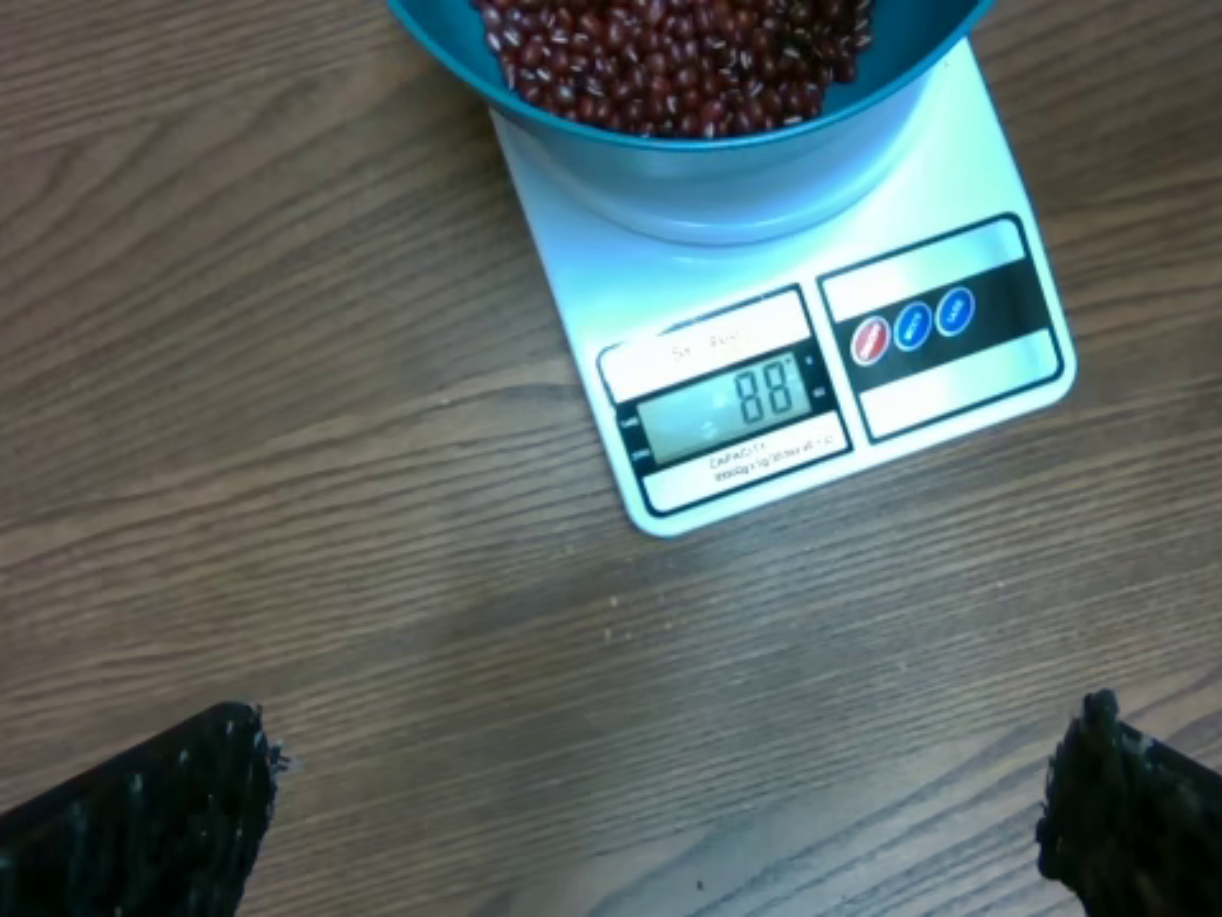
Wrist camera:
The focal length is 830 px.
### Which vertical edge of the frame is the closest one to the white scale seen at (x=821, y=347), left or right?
right

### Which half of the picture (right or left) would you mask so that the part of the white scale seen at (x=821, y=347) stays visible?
left

